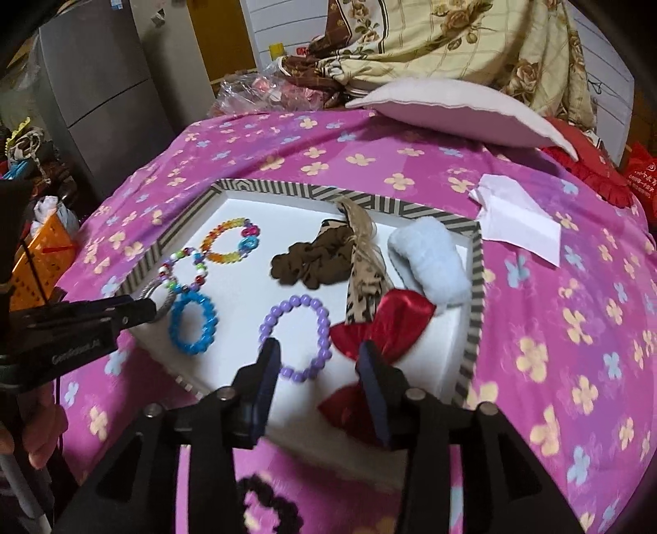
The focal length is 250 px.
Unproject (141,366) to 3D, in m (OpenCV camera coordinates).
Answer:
(-0.179, 0.087, 0.200)

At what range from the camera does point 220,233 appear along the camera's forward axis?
29.3 centimetres

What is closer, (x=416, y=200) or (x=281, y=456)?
(x=281, y=456)

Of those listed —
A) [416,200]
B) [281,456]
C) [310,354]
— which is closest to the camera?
[281,456]

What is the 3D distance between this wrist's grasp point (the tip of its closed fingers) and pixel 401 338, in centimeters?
5.7

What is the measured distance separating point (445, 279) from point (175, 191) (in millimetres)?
476

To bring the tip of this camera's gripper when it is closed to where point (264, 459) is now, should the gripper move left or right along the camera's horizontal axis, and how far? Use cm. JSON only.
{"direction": "left", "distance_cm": 3.9}

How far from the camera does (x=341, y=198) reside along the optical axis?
25.5 centimetres

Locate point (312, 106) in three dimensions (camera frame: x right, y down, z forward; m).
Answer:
(-0.014, -0.535, 0.638)

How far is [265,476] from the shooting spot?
0.136 m

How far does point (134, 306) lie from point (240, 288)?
106 mm

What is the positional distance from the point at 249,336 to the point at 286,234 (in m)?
0.122

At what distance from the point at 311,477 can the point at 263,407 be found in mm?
102

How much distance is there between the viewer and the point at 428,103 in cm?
29.4

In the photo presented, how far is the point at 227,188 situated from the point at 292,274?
0.639 ft

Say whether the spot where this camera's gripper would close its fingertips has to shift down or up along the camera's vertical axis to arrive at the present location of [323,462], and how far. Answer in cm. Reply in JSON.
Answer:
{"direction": "down", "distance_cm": 8.5}

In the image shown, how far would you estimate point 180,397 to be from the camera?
0.587ft

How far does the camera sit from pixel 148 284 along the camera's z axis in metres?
0.253

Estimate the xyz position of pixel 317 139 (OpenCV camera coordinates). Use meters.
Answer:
(0.000, -0.257, 0.406)

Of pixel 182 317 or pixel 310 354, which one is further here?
pixel 182 317

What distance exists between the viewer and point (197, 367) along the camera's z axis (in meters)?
0.193

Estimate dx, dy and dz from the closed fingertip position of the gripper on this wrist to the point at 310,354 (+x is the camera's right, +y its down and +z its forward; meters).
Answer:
(-0.007, 0.020, 0.060)

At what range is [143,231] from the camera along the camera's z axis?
326 mm

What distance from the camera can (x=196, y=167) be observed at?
462 mm

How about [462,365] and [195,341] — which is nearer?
[462,365]

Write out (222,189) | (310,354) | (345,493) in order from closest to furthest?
(345,493), (310,354), (222,189)

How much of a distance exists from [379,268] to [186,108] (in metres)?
1.776
